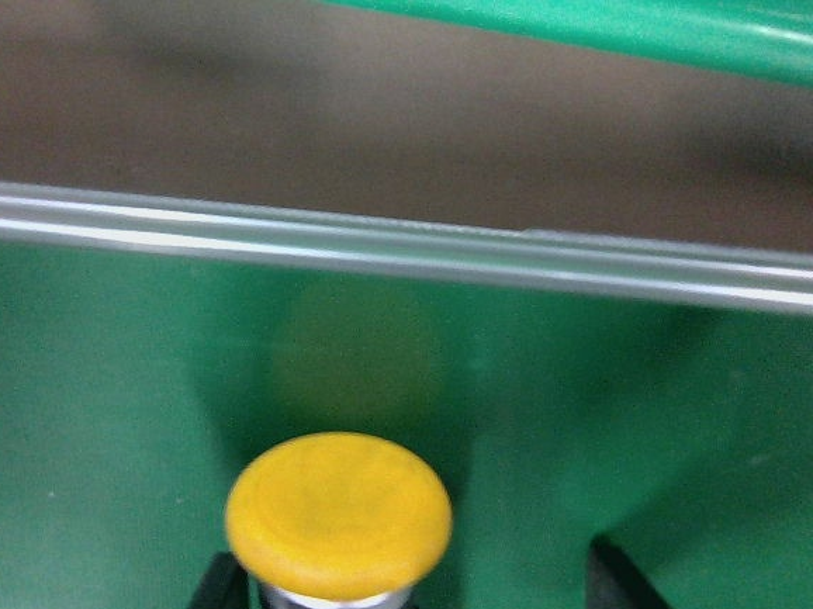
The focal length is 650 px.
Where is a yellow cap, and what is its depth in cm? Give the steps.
Pixel: (339, 516)
Opposite edges: (225, 516), (450, 516)
Size in the image = 450 − 225 = 225 px
Real size ≈ 4.0 cm
Depth = focal length × real size ÷ size in the image = 650 × 4.0 ÷ 225 = 11.6 cm
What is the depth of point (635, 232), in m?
0.18
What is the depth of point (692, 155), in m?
0.17
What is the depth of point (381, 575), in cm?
11.0
